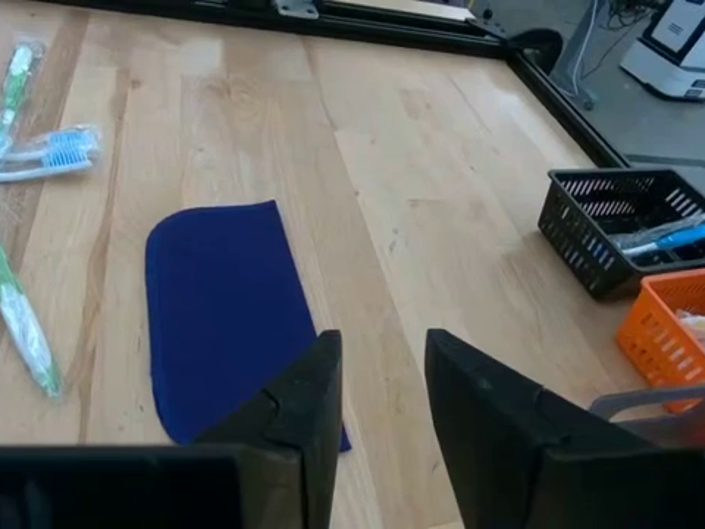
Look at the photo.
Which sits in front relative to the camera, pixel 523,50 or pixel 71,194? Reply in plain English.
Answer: The nearer one is pixel 71,194.
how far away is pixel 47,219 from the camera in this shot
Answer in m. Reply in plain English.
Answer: Around 0.310 m.
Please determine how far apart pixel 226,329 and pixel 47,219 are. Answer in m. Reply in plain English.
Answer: Somewhere around 0.147 m.
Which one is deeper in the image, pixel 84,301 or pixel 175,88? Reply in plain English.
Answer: Pixel 175,88 is farther.
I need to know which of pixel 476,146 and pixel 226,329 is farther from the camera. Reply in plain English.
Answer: That's pixel 476,146.
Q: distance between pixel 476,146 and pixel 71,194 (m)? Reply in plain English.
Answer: I get 0.383 m.
